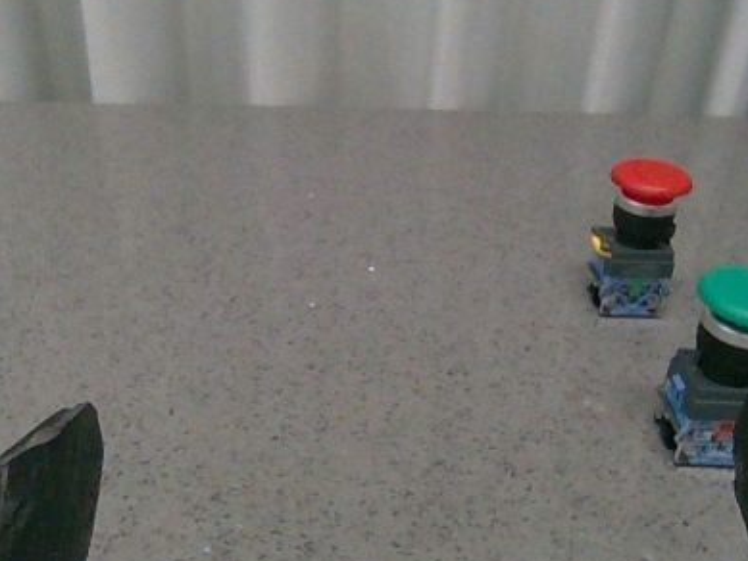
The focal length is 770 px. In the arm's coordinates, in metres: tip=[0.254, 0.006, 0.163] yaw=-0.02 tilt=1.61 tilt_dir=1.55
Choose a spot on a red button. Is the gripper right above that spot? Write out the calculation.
Red button: pixel (648, 181)
Spot straight below the gripper: below the image
Error right in the image ≈ 0.143 m
Error up in the image ≈ 0.261 m
Image right, in the arm's axes = (cos(yaw), sin(yaw)) = (cos(-0.02), sin(-0.02)) = (1.000, -0.020)
Image up, in the arm's axes = (-sin(yaw), cos(yaw)) = (0.020, 1.000)
Move = error right × image right + error up × image up = 0.143 × (1.000, -0.020) + 0.261 × (0.020, 1.000) = (0.148, 0.258) m
Target = tip + move = (0.254, 0.006) + (0.148, 0.258) = (0.402, 0.264) m
Distance to move = √(0.148² + 0.258²) = 0.297 m
Lined up (within 0.02 m)? 0.297 ≥ 0.02, so no
